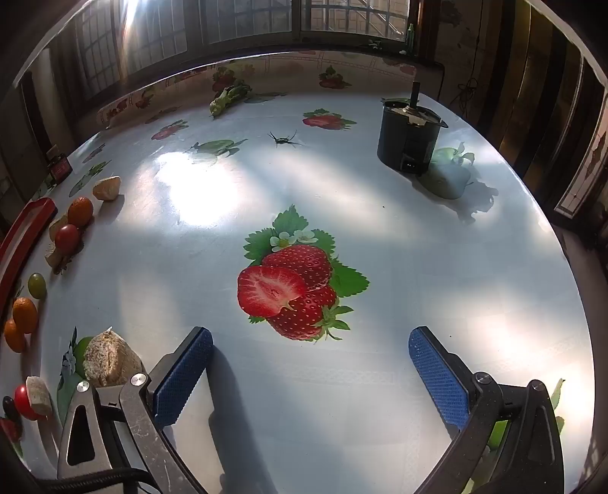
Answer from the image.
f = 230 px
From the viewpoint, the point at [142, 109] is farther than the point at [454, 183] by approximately 231 mm.
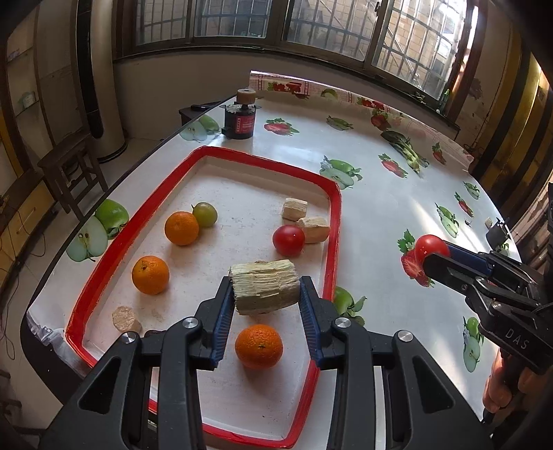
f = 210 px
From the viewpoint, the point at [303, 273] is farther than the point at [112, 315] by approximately 80 mm.
